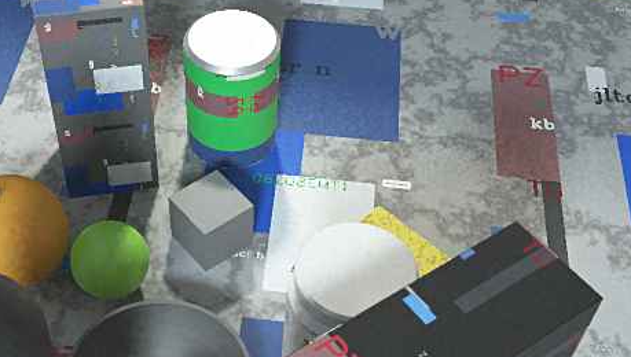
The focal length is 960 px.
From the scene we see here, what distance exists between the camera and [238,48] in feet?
2.366

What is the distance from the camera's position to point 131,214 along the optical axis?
74.8 cm

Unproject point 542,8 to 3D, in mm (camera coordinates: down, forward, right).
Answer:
(-163, 956, 218)

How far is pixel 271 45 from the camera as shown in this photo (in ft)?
2.381

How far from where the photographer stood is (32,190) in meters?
0.664

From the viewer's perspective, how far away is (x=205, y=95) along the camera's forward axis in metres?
0.729

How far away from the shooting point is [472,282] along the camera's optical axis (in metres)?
0.458

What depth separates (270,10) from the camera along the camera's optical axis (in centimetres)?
92.9

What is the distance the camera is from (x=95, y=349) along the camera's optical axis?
25.01 inches

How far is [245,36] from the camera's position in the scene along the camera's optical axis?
2.399ft
